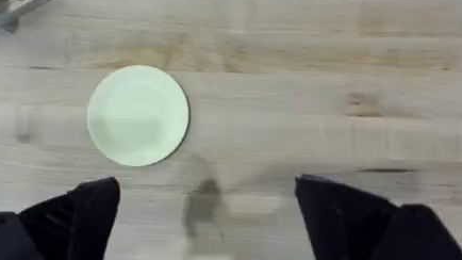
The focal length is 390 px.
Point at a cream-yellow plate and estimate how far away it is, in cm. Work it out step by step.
Location: (137, 113)
Endpoints: (87, 115), (188, 115)
Size in pixels = 188 - 87 = 101 px
Actual size: about 11.5 cm
Depth = focal length * actual size / size in pixels = 390 * 11.5 / 101 = 44.4 cm
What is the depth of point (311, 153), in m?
0.423
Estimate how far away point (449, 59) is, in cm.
42.3
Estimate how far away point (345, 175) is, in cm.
41.8
